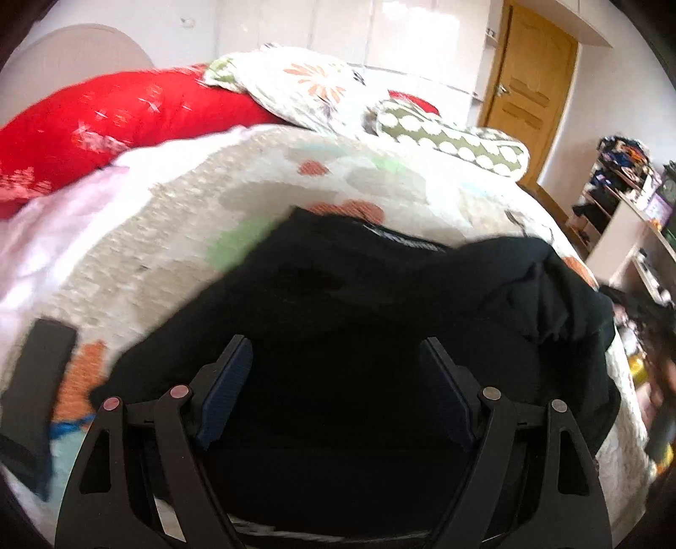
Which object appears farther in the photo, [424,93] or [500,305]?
[424,93]

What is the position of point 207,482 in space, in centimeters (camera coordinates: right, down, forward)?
(-3.0, 4.8, 4.1)

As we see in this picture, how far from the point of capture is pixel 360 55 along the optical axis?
139.0 centimetres

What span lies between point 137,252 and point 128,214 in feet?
0.30

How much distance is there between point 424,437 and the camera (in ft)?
0.35

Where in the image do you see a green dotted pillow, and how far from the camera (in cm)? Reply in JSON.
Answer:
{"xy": [456, 144], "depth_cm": 50.4}

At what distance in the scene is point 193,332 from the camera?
5.16 inches

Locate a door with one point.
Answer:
(528, 93)

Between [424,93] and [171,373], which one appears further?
[424,93]

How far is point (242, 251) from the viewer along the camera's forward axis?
0.23 metres

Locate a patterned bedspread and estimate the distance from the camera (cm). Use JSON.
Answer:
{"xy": [211, 203], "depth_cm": 28.4}

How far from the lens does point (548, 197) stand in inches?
80.45

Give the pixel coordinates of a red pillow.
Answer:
(106,123)

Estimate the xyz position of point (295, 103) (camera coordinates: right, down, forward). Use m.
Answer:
(-0.086, -0.376, 0.474)

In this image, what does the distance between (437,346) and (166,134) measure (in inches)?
24.74

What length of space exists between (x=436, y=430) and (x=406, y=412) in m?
0.02

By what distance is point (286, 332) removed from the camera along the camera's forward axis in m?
0.14

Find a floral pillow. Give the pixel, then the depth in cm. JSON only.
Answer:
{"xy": [304, 89], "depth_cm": 46.6}

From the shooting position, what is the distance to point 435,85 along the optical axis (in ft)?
4.76

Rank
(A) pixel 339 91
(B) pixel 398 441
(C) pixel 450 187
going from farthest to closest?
(A) pixel 339 91 > (C) pixel 450 187 > (B) pixel 398 441

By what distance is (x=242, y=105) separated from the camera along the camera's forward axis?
0.49m

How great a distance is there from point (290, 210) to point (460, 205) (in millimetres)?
253

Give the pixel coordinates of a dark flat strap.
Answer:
(42,372)
